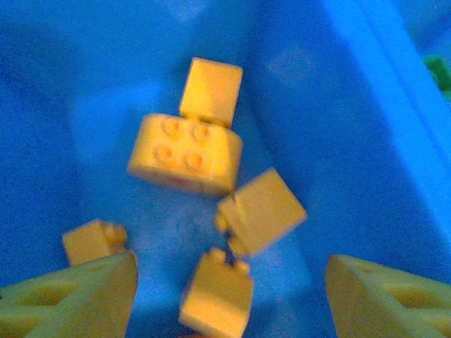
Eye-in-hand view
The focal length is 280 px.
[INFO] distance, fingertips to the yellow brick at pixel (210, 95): 4 in
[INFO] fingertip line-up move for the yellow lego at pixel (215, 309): Left 0 in and down 2 in
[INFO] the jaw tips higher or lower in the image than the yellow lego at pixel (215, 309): Higher
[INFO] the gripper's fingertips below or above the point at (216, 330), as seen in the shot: Above
